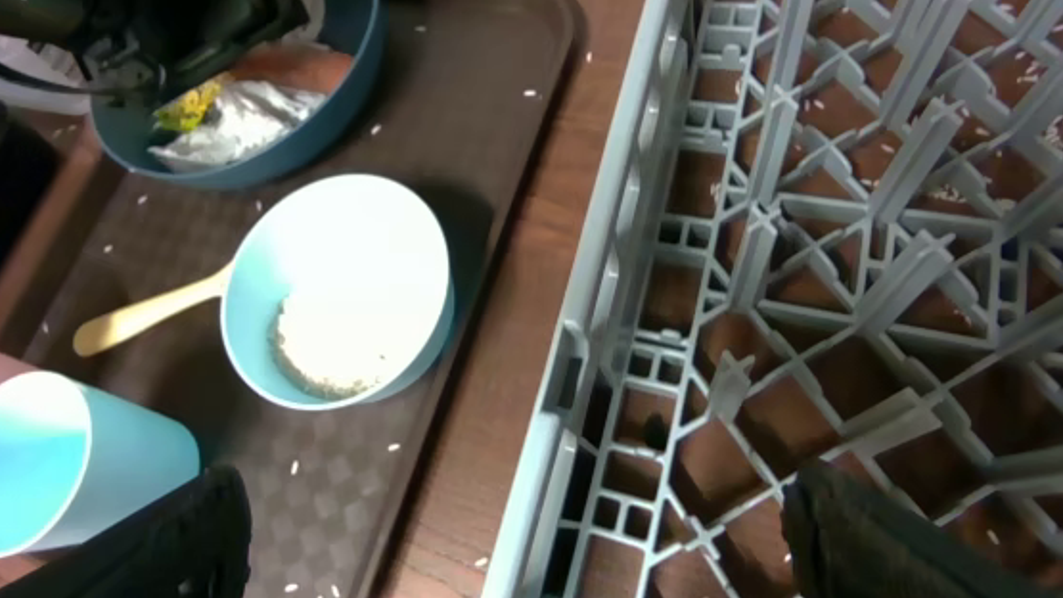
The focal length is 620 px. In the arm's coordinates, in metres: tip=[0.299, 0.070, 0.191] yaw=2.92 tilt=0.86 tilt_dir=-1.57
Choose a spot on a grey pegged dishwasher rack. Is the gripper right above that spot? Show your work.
Grey pegged dishwasher rack: pixel (845, 299)
Where the gripper would land: (616, 540)
Error right in the picture ~ 0.107 m
Error up in the picture ~ 0.099 m
Picture right, in the arm's axes = (cos(yaw), sin(yaw)) = (cos(2.92), sin(2.92)) = (-0.976, 0.220)
Picture up, in the arm's axes = (-sin(yaw), cos(yaw)) = (-0.220, -0.976)
Move = error right * picture right + error up * picture up = 0.107 * (-0.976, 0.220) + 0.099 * (-0.220, -0.976) = (-0.126, -0.073) m
New position = tip + move = (0.299, 0.070) + (-0.126, -0.073) = (0.173, -0.003) m
Distance to move = sqrt((-0.126)**2 + (-0.073)**2) = 0.146 m
Lined up (within 0.02 m)? 0.146 >= 0.02, so no
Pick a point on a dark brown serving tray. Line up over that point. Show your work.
Dark brown serving tray: pixel (445, 135)
Where the gripper would land: (616, 540)
Error right in the picture ~ -0.088 m
Error up in the picture ~ 0.225 m
Picture right, in the arm's axes = (cos(yaw), sin(yaw)) = (cos(2.92), sin(2.92)) = (-0.976, 0.220)
Picture up, in the arm's axes = (-sin(yaw), cos(yaw)) = (-0.220, -0.976)
Move = error right * picture right + error up * picture up = -0.088 * (-0.976, 0.220) + 0.225 * (-0.220, -0.976) = (0.036, -0.239) m
New position = tip + move = (0.299, 0.070) + (0.036, -0.239) = (0.335, -0.169) m
Distance to move = sqrt(0.036**2 + (-0.239)**2) = 0.242 m
Lined up to begin with (within 0.02 m)? 0.242 >= 0.02, so no
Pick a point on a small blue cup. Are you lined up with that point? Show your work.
Small blue cup: pixel (66, 457)
Where the gripper would land: (616, 540)
Error right in the picture ~ -0.279 m
Error up in the picture ~ 0.039 m
Picture right, in the arm's axes = (cos(yaw), sin(yaw)) = (cos(2.92), sin(2.92)) = (-0.976, 0.220)
Picture up, in the arm's axes = (-sin(yaw), cos(yaw)) = (-0.220, -0.976)
Move = error right * picture right + error up * picture up = -0.279 * (-0.976, 0.220) + 0.039 * (-0.220, -0.976) = (0.264, -0.099) m
New position = tip + move = (0.299, 0.070) + (0.264, -0.099) = (0.563, -0.029) m
Distance to move = sqrt(0.264**2 + (-0.099)**2) = 0.282 m
Lined up (within 0.02 m)? 0.282 >= 0.02, so no
